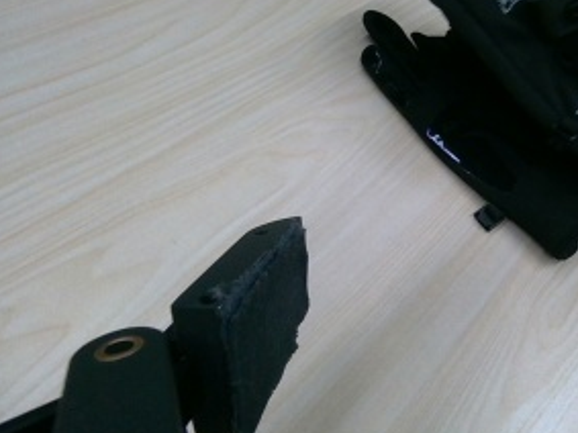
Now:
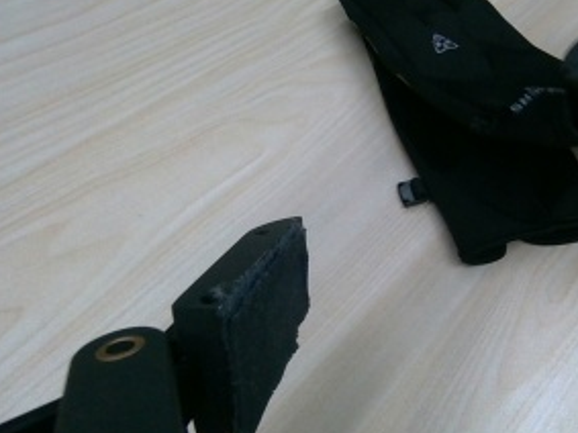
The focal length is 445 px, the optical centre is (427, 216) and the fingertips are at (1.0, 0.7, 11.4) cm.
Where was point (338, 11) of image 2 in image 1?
[355, 52]
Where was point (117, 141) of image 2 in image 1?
[154, 172]
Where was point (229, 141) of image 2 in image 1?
[256, 173]
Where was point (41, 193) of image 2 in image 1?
[87, 219]
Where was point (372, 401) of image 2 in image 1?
[384, 417]
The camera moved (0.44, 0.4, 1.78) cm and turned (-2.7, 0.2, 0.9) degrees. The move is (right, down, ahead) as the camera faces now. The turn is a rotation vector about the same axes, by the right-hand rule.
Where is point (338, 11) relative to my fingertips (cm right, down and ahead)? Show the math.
In image 1: (355, 52)
Lens distortion: small
Without the rotation = (355, 52) rotated by (2.7, -0.2, -0.9) degrees = (349, 29)
Disparity in y = 29 - 11 = 18 px
Pixels from centre = 29 - 216 = -187 px
Depth = (focal length × move down - pixels from centre × move ahead) / disparity = (445 × 0.4 - (-187) × 1.78) / 18 = (178 - (-332.86)) / 18 = 510.86 / 18 = 28.4 cm
Right of the camera = (x - centre x) × depth / focal length = (338 - 427) × 28.4 / 445 = -5.7 cm
Down from the camera = (y - centre y) × depth / focal length = (11 - 216) × 28.4 / 445 = -13.1 cm
From the fingertips = (right, down, depth) - fingertips = (-5.7, -13.1, 28.4) - (1.0, 0.7, 11.4) = (-6.7, -13.8, 17.0) cm
Would the fingertips close on that exact spot? no
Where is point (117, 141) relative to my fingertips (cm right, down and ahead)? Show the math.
In image 1: (154, 172)
Lens distortion: small
Without the rotation = (154, 172) rotated by (2.7, -0.2, -0.9) degrees = (149, 155)
Disparity in x = 149 - 117 = 32 px
Pixels from centre = 149 - 427 = -278 px
Depth = (focal length × move right - pixels from centre × move ahead) / disparity = (445 × 0.44 - (-278) × 1.78) / 32 = (195.8 - (-494.84)) / 32 = 690.64 / 32 = 21.6 cm
Right of the camera ≈ -15.2 cm
Down from the camera ≈ -3.7 cm
From the fingertips = (right, down, depth) - fingertips = (-15.2, -3.7, 21.6) - (1.0, 0.7, 11.4) = (-16.2, -4.4, 10.2) cm
Would the fingertips close on that exact spot? no
